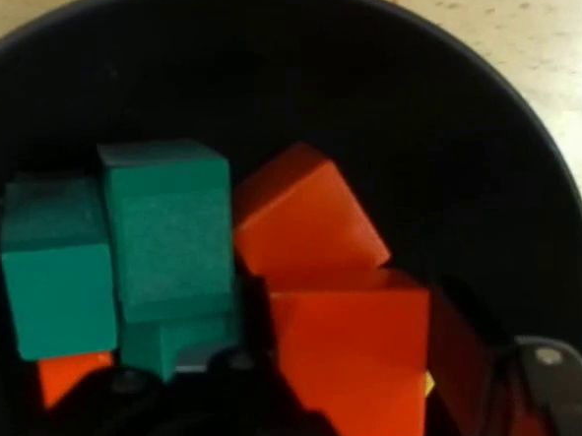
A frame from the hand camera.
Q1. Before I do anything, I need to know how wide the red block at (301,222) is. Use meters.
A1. Approximately 0.031 meters.

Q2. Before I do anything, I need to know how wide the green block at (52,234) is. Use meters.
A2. Approximately 0.022 meters.

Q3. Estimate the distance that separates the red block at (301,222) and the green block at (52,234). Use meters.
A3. Around 0.059 meters.

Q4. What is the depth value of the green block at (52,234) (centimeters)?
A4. I'd estimate 15.4 centimeters.

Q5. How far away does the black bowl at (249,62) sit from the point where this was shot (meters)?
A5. 0.170 meters or so.

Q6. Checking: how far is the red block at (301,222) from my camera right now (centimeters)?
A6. It's about 17.4 centimeters away.

